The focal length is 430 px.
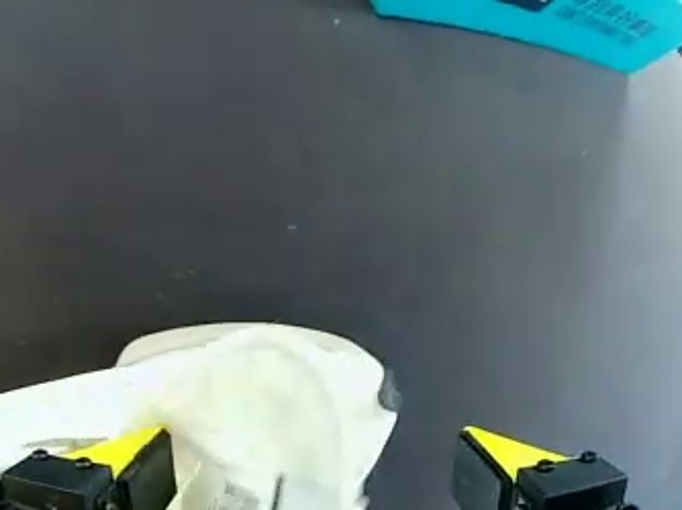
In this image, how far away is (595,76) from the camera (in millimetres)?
371

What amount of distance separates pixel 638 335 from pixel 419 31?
32.3cm

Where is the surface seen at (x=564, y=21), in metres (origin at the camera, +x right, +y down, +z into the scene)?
(0.195, -0.203, 0.295)

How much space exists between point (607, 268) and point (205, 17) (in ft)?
1.178

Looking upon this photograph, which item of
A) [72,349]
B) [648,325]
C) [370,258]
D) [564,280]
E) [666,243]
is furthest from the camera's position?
[666,243]

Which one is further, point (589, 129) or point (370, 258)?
point (589, 129)

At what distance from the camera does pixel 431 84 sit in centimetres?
27.9

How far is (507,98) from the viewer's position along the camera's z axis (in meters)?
0.306

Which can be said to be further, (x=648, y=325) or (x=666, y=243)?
(x=666, y=243)

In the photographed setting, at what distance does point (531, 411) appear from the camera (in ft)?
0.867

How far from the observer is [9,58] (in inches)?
7.09

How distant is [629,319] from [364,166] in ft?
0.918

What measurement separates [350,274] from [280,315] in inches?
1.74

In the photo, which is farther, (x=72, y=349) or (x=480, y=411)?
(x=480, y=411)

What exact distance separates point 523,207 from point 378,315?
0.464ft

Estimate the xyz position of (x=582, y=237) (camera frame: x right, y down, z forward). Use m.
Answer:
(0.197, -0.016, 0.311)

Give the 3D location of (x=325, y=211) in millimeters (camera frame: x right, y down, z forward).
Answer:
(-8, -24, 234)

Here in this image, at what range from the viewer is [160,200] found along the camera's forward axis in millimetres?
203

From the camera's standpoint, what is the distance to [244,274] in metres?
0.213

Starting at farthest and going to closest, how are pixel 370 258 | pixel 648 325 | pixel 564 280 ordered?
pixel 648 325
pixel 564 280
pixel 370 258

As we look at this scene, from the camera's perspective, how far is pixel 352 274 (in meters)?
0.233

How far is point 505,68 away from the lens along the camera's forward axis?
0.313 metres

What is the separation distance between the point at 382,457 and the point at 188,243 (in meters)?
0.157
